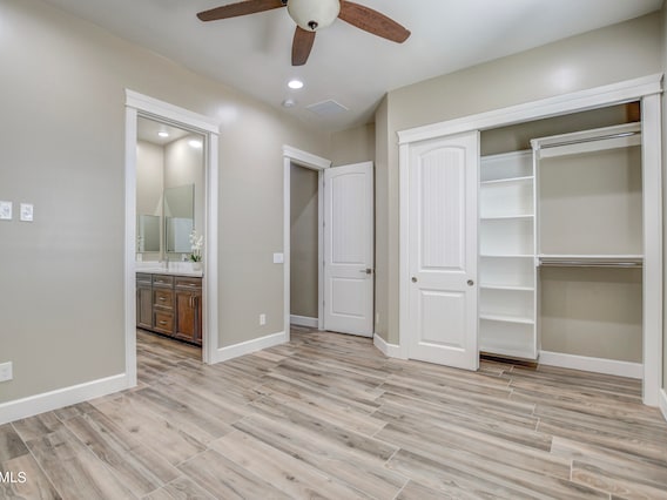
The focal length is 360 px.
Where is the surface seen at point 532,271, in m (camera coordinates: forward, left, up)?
(3.74, -2.03, -0.22)

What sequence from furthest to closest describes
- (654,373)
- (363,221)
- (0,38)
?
(363,221) > (654,373) > (0,38)

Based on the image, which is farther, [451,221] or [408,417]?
[451,221]

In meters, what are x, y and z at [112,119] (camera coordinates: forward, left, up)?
(2.81, 1.80, 1.06)

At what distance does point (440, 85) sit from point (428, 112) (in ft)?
0.91

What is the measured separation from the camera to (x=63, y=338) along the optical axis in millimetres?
2549

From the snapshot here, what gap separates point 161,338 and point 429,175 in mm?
3875

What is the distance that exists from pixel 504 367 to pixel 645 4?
315 centimetres

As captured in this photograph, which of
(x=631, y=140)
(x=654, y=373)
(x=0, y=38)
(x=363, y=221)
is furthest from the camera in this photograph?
(x=363, y=221)

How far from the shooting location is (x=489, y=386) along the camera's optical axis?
3121mm

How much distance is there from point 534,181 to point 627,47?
3.86 ft

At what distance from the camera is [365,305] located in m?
4.82

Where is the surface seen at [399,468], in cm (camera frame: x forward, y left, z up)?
(192, -35, -117)

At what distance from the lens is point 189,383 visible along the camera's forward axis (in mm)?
3062

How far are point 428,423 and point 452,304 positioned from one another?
144 centimetres

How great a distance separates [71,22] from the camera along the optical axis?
8.44 ft

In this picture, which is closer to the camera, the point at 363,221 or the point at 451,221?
the point at 451,221

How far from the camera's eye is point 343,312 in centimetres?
501

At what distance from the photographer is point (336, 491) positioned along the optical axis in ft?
5.65

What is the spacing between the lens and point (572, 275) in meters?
3.60

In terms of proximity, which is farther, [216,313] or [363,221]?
[363,221]

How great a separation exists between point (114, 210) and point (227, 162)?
51.4 inches

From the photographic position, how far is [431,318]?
3.72m
